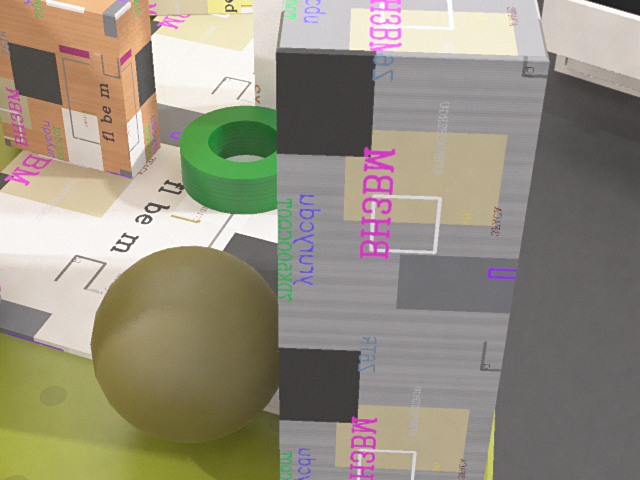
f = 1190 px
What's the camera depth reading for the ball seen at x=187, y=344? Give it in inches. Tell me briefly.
Close to 15 in.
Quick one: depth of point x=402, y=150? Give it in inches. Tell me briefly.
Point x=402, y=150 sits about 11 in away.
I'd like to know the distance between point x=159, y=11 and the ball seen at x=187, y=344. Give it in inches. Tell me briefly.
Somewhere around 13 in.
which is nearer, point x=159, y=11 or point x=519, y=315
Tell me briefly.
Point x=159, y=11, I think.
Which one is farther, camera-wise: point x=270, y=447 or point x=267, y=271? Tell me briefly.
Looks like point x=267, y=271.
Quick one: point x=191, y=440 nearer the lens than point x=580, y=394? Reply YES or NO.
YES
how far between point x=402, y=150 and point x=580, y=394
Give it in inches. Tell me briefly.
Around 49 in.
